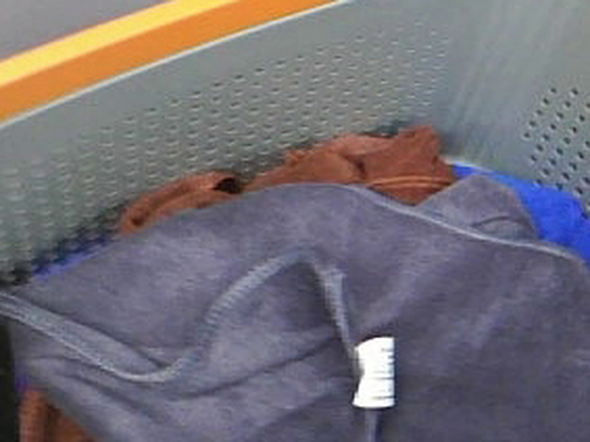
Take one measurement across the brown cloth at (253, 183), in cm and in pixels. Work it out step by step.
Physical size ≈ 15.6 cm
Edge pixels: (138, 198), (443, 161)
Size in pixels = √((443 − 138)² + (198 − 161)²) = 307 px
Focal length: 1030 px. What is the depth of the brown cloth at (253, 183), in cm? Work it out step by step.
Depth = focal length × physical size / size in pixels = 1030 × 15.6 / 307 = 52.3 cm
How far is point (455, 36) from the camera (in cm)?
50.8
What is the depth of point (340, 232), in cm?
47.7
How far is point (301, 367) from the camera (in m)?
0.45
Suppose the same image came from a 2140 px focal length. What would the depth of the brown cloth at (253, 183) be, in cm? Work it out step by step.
Depth = focal length × physical size / size in pixels = 2140 × 15.6 / 307 = 108.7 cm
